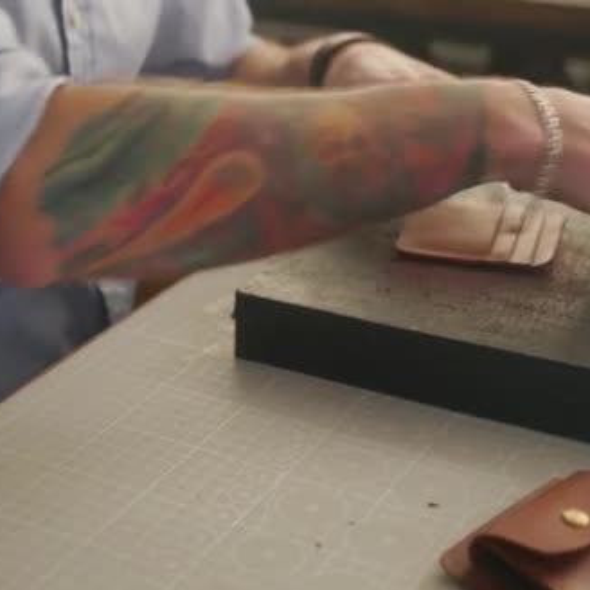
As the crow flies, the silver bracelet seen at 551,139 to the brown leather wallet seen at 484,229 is 0.4 ft.
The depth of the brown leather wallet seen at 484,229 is 4.2 ft.
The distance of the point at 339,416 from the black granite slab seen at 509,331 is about 0.4 ft.
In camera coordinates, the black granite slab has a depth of 3.9 ft.
